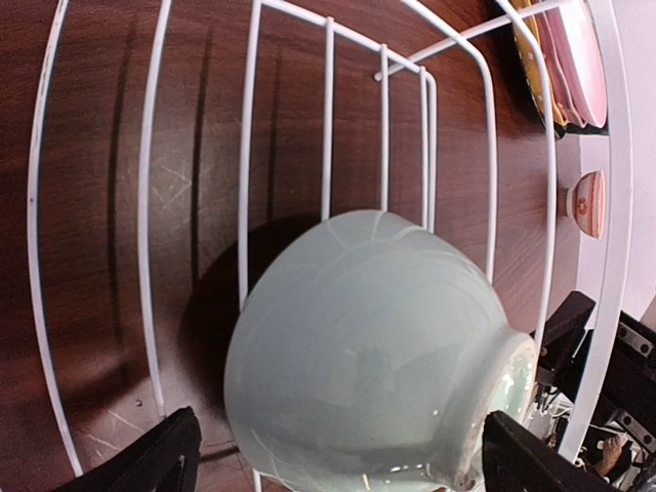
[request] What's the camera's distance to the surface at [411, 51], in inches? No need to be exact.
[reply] I'd say 7 in.
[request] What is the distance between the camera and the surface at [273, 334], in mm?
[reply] Roughly 88 mm.
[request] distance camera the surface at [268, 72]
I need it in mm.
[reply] About 122 mm.
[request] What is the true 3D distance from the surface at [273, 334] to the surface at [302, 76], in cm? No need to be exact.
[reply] roughly 11 cm
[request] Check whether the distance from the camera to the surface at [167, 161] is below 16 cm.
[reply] Yes
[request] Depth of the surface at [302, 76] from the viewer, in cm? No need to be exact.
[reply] The depth is 13 cm.
